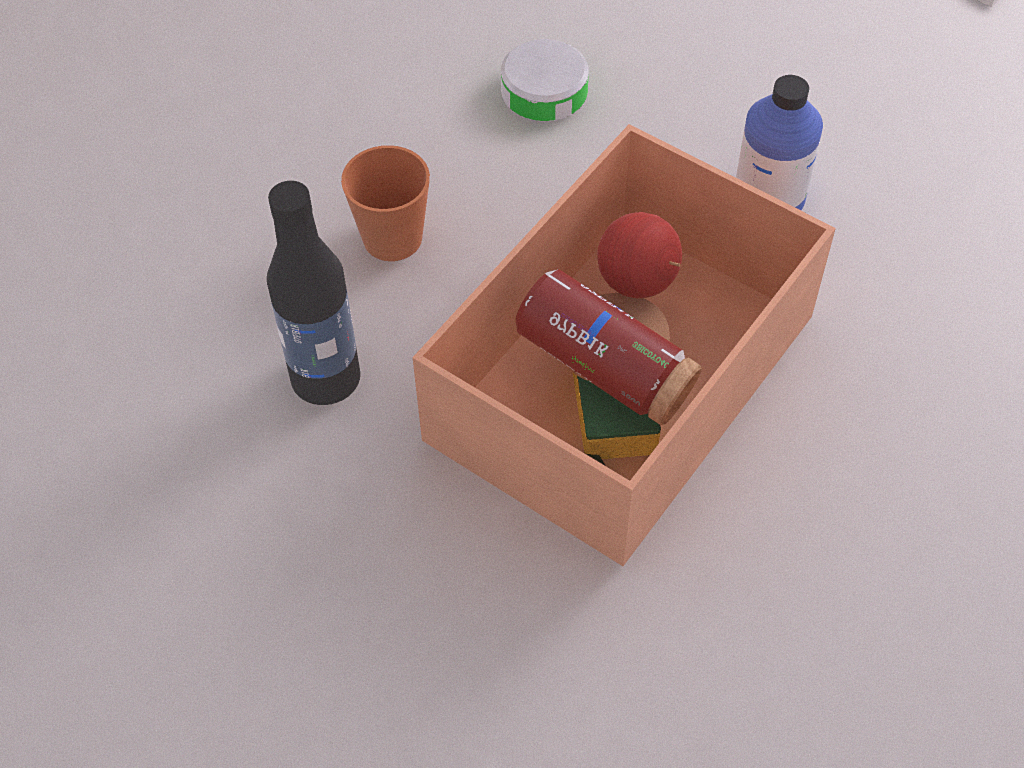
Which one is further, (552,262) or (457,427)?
(552,262)

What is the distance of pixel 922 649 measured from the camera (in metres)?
1.103

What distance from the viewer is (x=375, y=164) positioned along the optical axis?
1297 millimetres

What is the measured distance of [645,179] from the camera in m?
1.277

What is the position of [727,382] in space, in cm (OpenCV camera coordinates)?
(16.7, -0.1, 113.0)

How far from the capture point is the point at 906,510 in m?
1.170

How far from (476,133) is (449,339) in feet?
1.106

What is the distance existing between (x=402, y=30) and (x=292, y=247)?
1.588 ft

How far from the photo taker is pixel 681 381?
111.6 centimetres

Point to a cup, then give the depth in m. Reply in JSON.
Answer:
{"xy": [387, 189], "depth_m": 1.321}

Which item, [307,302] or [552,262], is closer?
[307,302]

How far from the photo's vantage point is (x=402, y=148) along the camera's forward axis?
4.217ft

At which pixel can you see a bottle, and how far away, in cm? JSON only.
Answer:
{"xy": [310, 302], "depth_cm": 111.6}

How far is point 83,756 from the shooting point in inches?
41.82

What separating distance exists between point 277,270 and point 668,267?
318 mm

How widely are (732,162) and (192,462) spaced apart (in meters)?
0.575

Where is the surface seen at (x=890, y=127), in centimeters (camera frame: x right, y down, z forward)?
(36.5, -24.7, 140.6)

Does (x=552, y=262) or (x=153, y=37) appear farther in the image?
(x=153, y=37)

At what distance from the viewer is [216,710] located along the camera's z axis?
108.1 centimetres
